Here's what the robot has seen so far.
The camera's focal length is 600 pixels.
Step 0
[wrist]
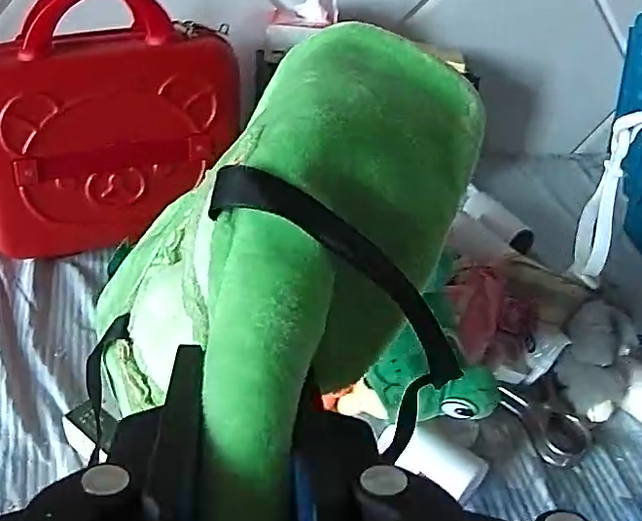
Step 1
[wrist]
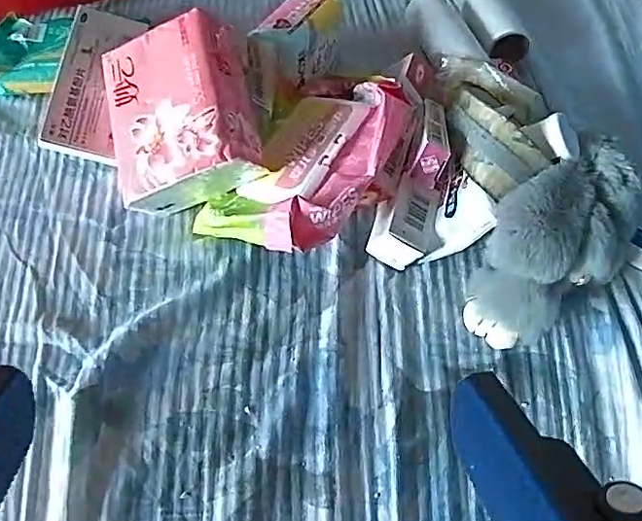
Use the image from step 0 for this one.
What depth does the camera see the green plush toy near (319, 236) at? 11.0 centimeters
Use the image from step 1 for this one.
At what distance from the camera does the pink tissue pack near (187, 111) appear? 35.6 centimeters
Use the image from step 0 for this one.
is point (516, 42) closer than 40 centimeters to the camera no
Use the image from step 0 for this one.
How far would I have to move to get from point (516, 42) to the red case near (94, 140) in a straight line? 67.0 centimeters
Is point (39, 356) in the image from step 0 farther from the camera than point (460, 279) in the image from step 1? yes
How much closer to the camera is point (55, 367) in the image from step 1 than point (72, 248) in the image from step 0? 26.7 centimeters
